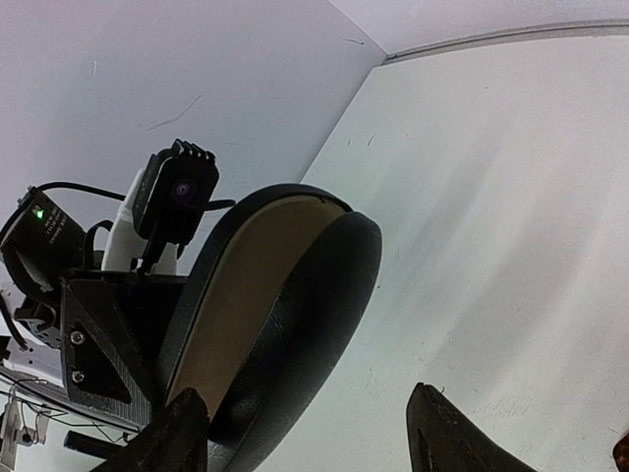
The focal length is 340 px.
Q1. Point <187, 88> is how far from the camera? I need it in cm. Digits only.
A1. 55

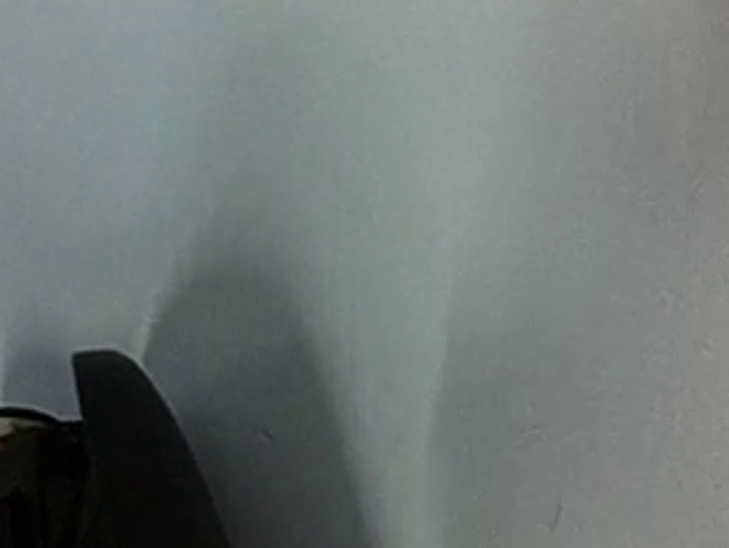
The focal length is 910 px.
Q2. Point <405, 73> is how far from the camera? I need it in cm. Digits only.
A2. 16

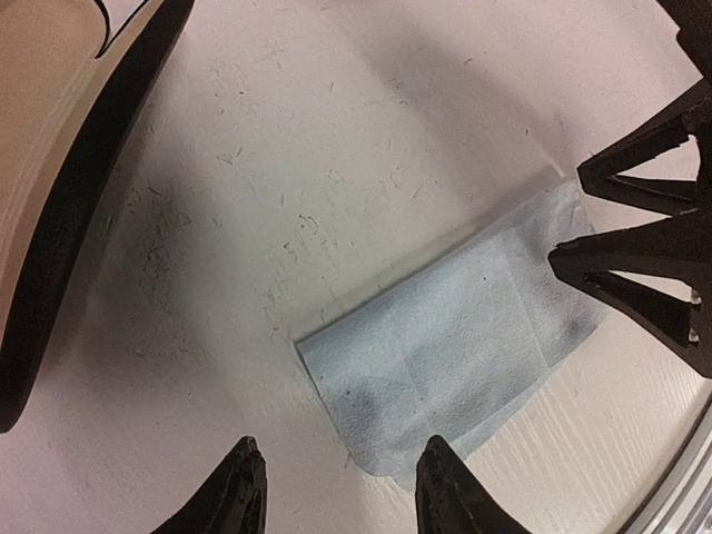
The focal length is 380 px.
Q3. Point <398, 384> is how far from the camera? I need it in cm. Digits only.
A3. 13

